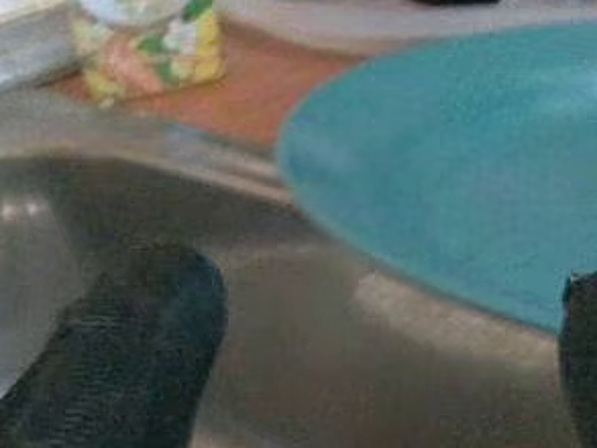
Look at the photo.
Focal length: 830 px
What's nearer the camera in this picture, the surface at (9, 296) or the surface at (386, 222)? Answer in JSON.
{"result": "surface at (386, 222)"}
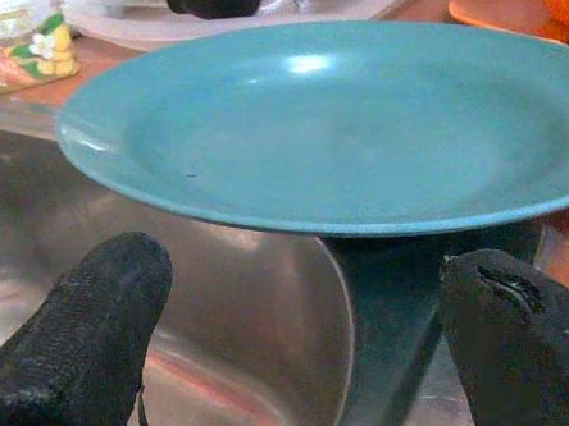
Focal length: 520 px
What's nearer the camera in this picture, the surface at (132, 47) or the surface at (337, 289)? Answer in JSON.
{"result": "surface at (337, 289)"}
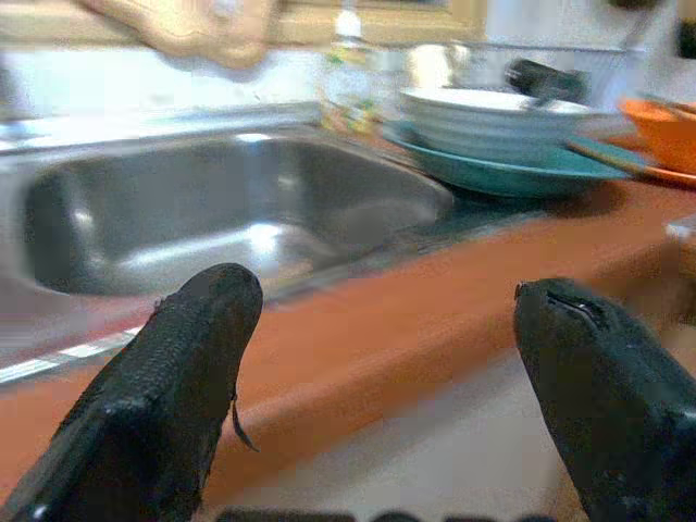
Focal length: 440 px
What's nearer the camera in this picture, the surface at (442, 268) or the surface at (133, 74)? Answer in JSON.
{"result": "surface at (442, 268)"}
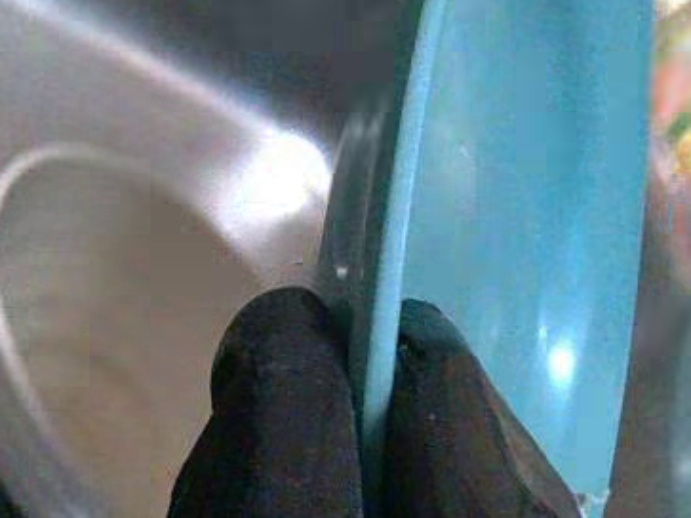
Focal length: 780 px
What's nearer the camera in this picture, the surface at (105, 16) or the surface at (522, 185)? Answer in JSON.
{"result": "surface at (522, 185)"}
